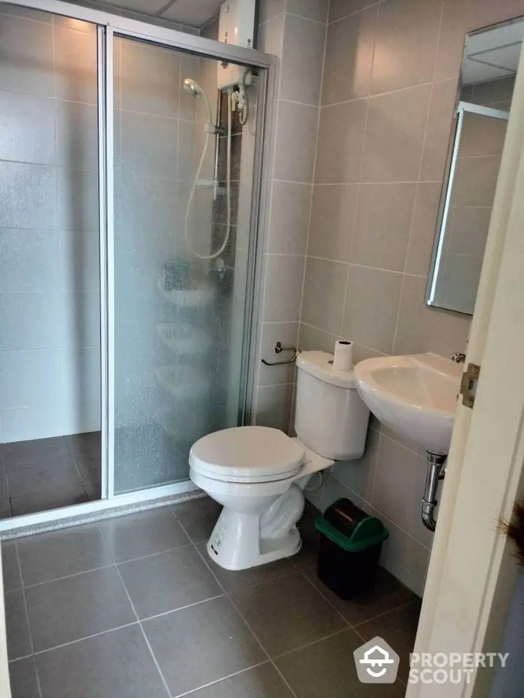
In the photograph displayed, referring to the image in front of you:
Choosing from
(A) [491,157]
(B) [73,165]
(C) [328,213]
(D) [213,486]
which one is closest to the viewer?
(A) [491,157]

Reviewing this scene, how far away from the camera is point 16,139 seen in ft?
8.32

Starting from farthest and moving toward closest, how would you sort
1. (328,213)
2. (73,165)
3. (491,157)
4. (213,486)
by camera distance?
(73,165), (328,213), (213,486), (491,157)

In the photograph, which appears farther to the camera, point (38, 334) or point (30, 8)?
point (38, 334)

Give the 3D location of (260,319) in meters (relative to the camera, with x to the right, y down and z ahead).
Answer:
(-0.01, -0.14, 2.42)

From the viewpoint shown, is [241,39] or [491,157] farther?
[241,39]

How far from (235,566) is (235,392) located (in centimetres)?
82

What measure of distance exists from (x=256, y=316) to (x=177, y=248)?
48 centimetres

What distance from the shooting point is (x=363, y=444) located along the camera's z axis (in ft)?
6.91

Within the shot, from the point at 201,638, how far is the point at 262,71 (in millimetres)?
2194

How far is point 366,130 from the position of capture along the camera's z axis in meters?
2.03

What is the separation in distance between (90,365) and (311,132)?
5.68 ft

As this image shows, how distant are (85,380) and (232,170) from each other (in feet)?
4.89

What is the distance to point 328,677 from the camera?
1.60m

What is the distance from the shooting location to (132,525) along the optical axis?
7.46 ft

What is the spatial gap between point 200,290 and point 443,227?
106 cm

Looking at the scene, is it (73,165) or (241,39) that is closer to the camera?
(241,39)

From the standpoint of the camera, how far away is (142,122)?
2.04 metres

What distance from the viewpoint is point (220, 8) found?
2.46 m

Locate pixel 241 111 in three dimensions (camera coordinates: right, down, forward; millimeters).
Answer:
(-86, -1016, 2230)

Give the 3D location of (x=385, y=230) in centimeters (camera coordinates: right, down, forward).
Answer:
(47, -45, 198)

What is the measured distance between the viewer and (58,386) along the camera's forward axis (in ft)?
9.61

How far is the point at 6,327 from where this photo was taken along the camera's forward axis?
2736 millimetres
